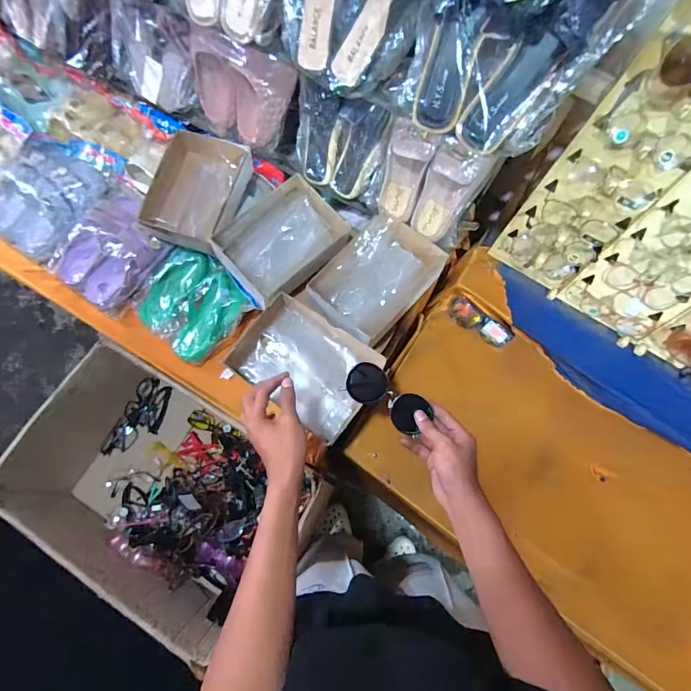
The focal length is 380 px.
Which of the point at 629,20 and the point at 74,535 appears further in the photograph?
the point at 74,535

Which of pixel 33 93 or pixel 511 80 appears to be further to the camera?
pixel 33 93

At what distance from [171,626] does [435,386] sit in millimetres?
641

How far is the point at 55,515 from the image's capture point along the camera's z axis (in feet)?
3.04

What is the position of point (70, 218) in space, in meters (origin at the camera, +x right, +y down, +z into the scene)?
(-0.604, -0.276, 0.800)

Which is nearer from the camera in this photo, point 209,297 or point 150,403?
point 209,297

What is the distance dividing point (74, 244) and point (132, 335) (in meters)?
0.23

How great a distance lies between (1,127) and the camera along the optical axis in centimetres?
85.7

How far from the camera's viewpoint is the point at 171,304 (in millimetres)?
762

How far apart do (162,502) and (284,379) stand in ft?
1.76

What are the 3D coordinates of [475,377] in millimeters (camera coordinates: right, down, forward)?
(268, 67, 813)

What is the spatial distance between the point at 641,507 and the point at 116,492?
42.94 inches

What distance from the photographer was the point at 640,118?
0.56 metres

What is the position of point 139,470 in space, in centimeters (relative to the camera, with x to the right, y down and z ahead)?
(-49.3, 29.7, 88.2)

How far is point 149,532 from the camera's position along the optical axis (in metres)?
0.78

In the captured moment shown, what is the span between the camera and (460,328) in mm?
837

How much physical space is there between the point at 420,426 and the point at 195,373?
48.4 cm

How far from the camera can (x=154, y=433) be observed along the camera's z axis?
36.00 inches

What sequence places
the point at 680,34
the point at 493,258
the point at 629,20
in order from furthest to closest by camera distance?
the point at 493,258, the point at 680,34, the point at 629,20

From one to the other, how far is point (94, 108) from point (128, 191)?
223 mm

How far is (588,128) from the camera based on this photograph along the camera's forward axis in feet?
1.99

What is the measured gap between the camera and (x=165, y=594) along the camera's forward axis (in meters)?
0.70

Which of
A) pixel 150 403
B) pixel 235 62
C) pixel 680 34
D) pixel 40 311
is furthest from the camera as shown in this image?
pixel 40 311
